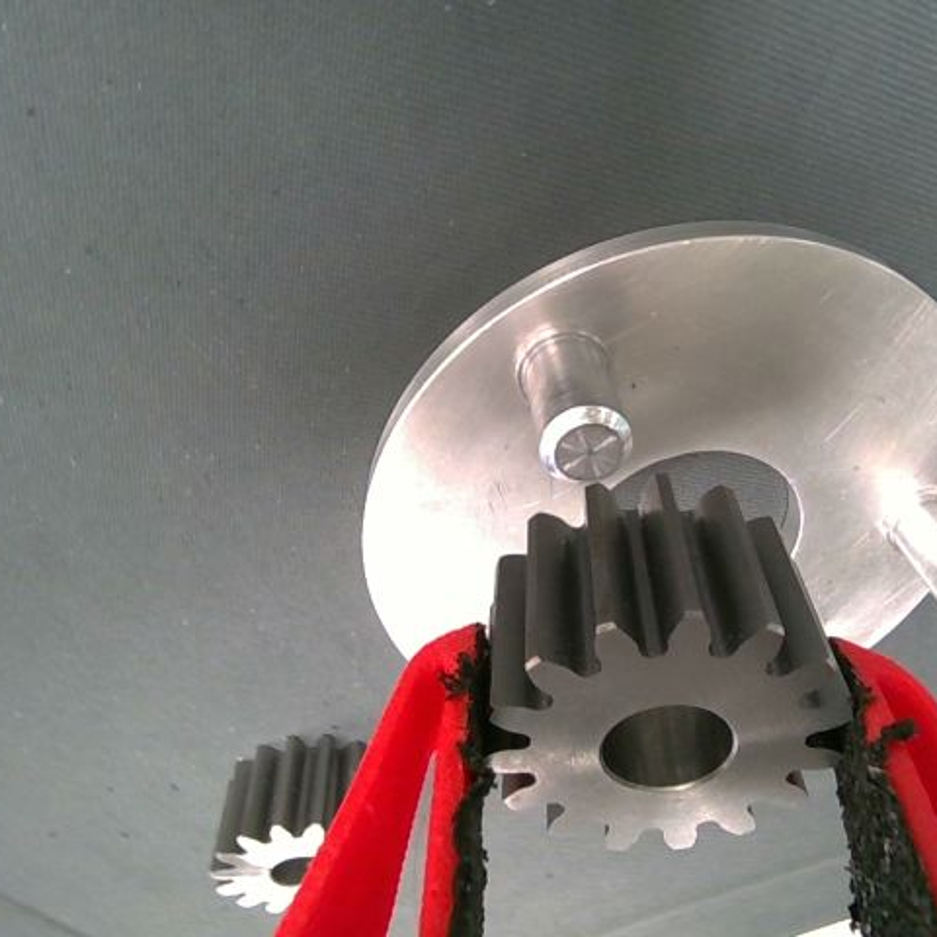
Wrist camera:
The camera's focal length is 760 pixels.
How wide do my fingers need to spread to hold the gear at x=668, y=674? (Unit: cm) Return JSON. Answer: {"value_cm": 3.6}
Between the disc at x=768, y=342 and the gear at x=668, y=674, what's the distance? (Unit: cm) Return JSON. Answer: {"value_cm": 7.8}
